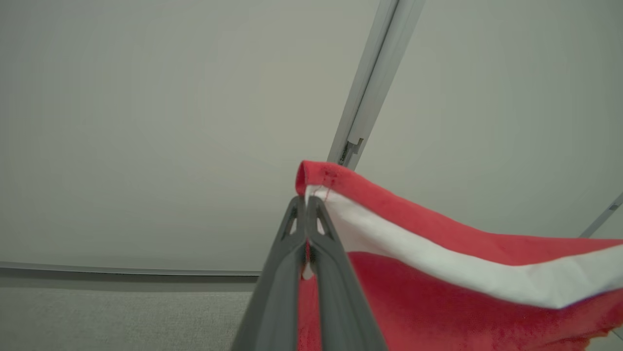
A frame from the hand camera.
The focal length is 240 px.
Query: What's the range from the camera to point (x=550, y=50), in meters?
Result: About 0.416 meters.
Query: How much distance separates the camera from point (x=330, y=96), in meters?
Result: About 0.392 meters.
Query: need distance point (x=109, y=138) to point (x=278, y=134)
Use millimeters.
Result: About 254 millimeters.
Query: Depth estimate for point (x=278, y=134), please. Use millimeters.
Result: About 406 millimeters.
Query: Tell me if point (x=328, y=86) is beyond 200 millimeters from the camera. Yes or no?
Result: Yes.
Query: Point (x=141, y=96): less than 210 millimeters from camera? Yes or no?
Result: No.
